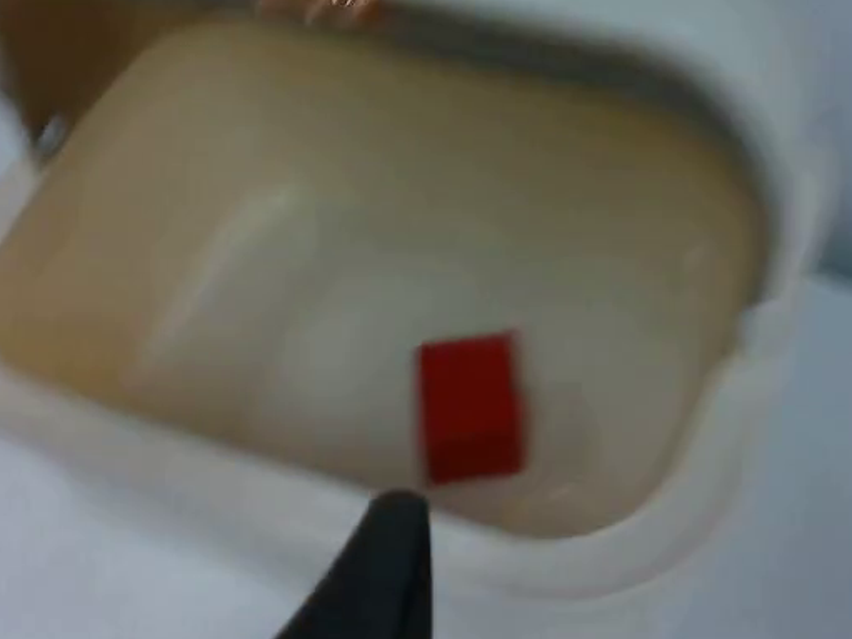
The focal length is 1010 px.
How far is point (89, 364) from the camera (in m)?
0.53
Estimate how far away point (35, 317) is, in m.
0.49
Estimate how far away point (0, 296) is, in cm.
46.6
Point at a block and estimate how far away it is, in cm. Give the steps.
Position in the image: (471, 406)
Endpoints: (459, 339), (477, 477)
Size in the image = sqrt((477 - 459)**2 + (477 - 339)**2) = 139 px
Real size ~ 6.9 cm
Distance from the camera = focal length * real size / size in the image = 1010 * 6.9 / 139 = 50.1 cm
